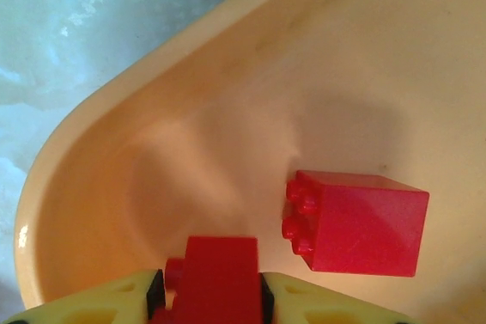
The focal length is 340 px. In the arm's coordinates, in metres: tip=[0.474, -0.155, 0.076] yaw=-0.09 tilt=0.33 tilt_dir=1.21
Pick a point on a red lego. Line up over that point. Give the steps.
Red lego: at (212, 299)
Where the gripper would land: (211, 287)
Gap right in the image ≈ -0.001 m
Gap up in the image ≈ 0.004 m
Image right, in the arm's axes = (cos(yaw), sin(yaw)) = (cos(-0.09), sin(-0.09)) = (0.996, -0.090)
Image up, in the arm's axes = (-sin(yaw), cos(yaw)) = (0.090, 0.996)
Move = gap right × image right + gap up × image up = -0.001 × (0.996, -0.090) + 0.004 × (0.090, 0.996) = (-0.001, 0.004) m
New position = tip + move = (0.474, -0.155) + (-0.001, 0.004) = (0.473, -0.151) m
Distance to move = √((-0.001)² + 0.004²) = 0.004 m
Lined up before moving (within 0.02 m)? 0.004 < 0.02, so yes
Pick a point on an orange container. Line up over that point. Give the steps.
Orange container: at (68, 170)
Where the gripper would land: (211, 287)
Gap right in the image ≈ -0.036 m
Gap up in the image ≈ 0.033 m
Image right, in the arm's axes = (cos(yaw), sin(yaw)) = (cos(-0.09), sin(-0.09)) = (0.996, -0.090)
Image up, in the arm's axes = (-sin(yaw), cos(yaw)) = (0.090, 0.996)
Move = gap right × image right + gap up × image up = -0.036 × (0.996, -0.090) + 0.033 × (0.090, 0.996) = (-0.033, 0.036) m
New position = tip + move = (0.474, -0.155) + (-0.033, 0.036) = (0.441, -0.119) m
Distance to move = √((-0.033)² + 0.036²) = 0.049 m
Lined up before moving (within 0.02 m)? 0.049 ≥ 0.02, so no
